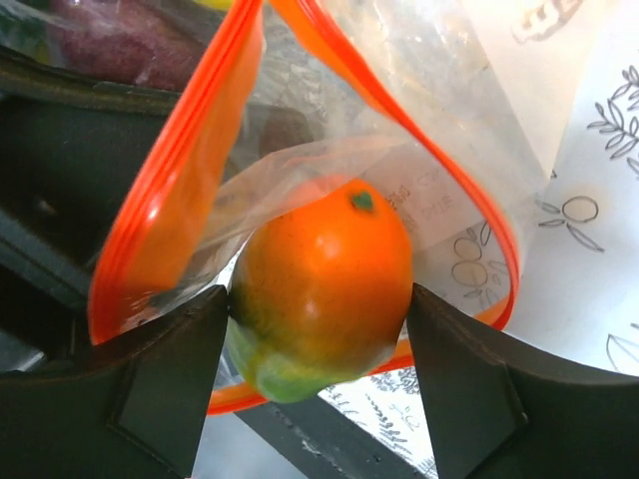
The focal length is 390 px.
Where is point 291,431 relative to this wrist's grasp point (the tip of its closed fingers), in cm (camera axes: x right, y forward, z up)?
(-2.0, 14.7, -12.3)

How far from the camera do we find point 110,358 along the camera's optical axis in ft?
0.259

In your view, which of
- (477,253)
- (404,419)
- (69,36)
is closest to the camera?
(69,36)

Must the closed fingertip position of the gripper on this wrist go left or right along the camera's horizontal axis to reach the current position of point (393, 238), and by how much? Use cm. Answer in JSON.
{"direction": "right", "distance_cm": 2.5}

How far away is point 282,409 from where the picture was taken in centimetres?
28.8

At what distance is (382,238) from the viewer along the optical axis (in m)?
0.124

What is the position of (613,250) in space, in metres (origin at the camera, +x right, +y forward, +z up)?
(0.083, 0.110, -0.002)

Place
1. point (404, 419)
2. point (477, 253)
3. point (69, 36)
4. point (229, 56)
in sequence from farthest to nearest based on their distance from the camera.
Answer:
point (404, 419), point (477, 253), point (69, 36), point (229, 56)

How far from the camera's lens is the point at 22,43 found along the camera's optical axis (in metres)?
0.111

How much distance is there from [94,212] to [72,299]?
23mm

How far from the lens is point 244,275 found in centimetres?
13.2

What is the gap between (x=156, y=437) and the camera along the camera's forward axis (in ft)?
0.283

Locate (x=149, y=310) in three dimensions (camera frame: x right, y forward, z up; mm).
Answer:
(-46, 106, -18)

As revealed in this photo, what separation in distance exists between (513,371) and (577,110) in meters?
0.071

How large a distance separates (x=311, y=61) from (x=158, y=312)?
0.097m

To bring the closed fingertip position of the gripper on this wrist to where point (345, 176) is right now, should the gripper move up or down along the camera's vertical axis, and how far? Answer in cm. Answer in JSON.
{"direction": "up", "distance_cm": 4.2}

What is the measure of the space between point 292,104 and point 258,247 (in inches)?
2.16

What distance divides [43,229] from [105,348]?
31mm

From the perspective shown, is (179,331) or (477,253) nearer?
(179,331)

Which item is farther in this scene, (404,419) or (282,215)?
(404,419)

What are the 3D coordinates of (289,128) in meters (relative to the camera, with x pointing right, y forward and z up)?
(-0.010, 0.132, 0.039)

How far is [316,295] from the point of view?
0.118 metres

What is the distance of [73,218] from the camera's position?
9.8 centimetres

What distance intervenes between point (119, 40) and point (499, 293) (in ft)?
0.476

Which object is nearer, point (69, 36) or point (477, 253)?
point (69, 36)

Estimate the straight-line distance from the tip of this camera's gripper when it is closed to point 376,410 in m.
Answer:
0.105

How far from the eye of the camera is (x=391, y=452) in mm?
229
